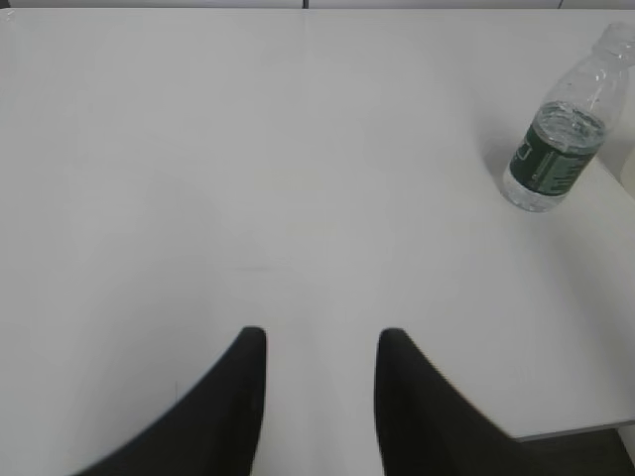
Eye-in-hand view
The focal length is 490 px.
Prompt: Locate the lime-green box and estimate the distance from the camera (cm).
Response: Not in view

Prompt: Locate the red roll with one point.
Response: No red roll in view

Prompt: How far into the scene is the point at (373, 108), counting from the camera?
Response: 55 centimeters

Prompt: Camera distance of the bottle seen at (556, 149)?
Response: 41 centimeters

